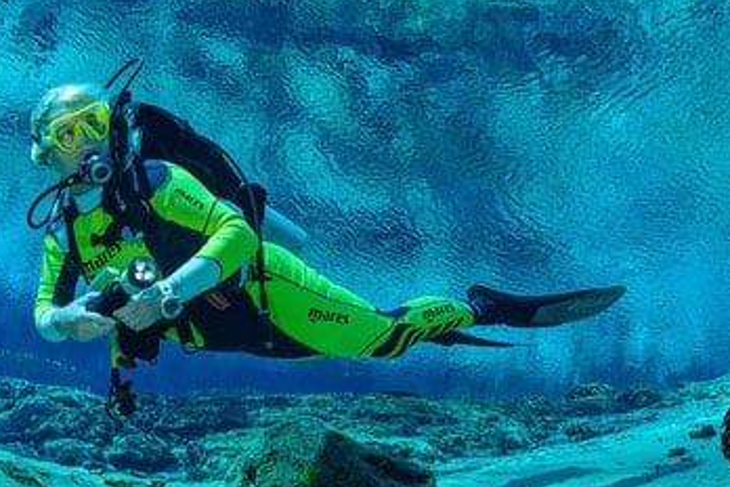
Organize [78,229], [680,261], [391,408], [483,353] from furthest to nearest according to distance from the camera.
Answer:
[483,353] → [680,261] → [391,408] → [78,229]

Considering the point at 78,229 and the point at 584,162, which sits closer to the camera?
the point at 78,229

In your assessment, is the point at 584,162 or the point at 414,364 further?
the point at 414,364

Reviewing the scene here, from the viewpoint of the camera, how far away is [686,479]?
6.46 m

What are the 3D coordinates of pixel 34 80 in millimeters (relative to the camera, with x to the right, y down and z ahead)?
(-7572, -3758, 21391)

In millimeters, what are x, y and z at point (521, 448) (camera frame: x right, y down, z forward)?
(1876, 2433, 10575)

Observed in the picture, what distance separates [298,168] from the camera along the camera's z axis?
79.7 feet

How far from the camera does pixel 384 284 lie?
30.3 metres

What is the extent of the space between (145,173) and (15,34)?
14.6m

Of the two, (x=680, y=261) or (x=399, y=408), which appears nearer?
(x=399, y=408)

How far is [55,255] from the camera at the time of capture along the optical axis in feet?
23.3

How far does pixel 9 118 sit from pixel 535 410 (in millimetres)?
15994

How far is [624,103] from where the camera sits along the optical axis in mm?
21130

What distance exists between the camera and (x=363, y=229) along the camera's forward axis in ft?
88.4

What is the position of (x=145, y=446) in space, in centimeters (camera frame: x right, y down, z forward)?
(-244, 228, 1034)

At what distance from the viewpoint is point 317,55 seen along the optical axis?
19.4 metres

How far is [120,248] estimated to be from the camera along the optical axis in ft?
22.6

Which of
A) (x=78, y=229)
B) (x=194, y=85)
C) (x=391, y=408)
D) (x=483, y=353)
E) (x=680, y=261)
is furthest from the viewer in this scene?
(x=483, y=353)

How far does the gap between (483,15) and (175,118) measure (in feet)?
40.1

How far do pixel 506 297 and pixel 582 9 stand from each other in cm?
1102

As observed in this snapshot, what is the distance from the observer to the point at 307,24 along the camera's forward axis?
1847 cm

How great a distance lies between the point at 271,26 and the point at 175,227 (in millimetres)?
12613

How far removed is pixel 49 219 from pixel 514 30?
13470 millimetres
